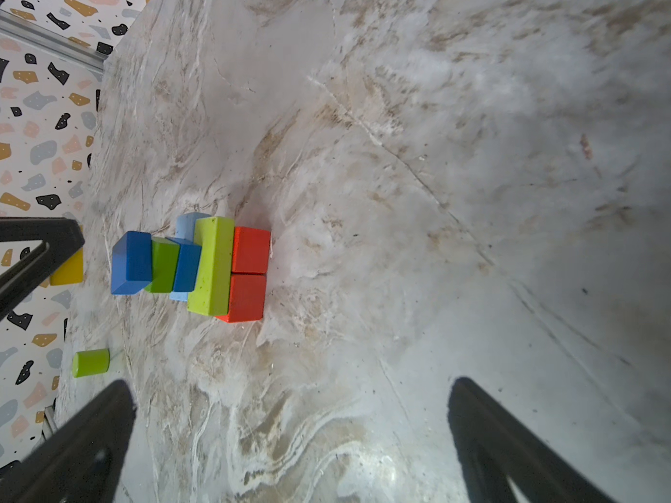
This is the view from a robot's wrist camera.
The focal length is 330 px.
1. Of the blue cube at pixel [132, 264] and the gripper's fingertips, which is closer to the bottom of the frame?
the gripper's fingertips
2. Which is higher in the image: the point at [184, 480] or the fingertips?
the fingertips
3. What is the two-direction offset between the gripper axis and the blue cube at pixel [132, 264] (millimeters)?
left by 93, then down by 26
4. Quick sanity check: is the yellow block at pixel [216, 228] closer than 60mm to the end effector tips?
nope
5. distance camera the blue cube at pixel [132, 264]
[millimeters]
193
